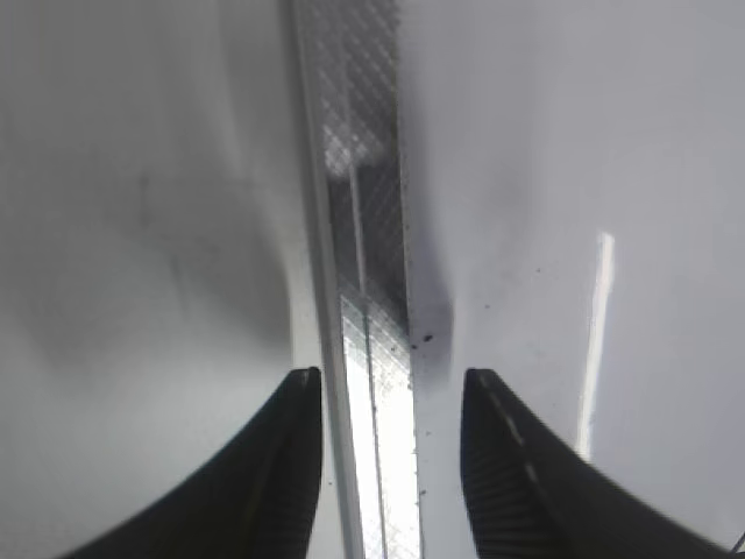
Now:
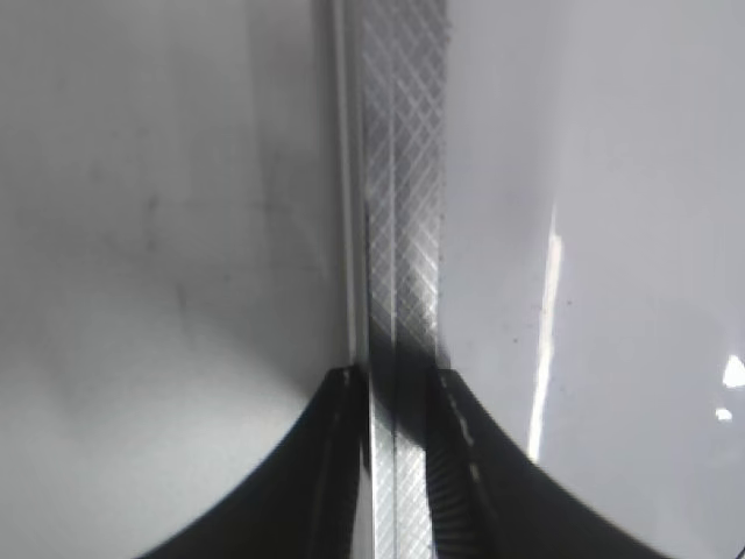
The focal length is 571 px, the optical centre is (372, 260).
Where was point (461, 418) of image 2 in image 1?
on the gripper
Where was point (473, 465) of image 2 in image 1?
on the gripper
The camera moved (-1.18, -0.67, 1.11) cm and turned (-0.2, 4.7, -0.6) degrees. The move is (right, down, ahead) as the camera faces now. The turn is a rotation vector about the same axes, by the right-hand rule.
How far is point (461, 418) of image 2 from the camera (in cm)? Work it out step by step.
Match in image 1: it moves with the camera, so can't triangulate
Estimated depth ≈ 9.5 cm
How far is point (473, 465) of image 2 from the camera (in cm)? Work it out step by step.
Match in image 1: it moves with the camera, so can't triangulate
Estimated depth ≈ 8.2 cm
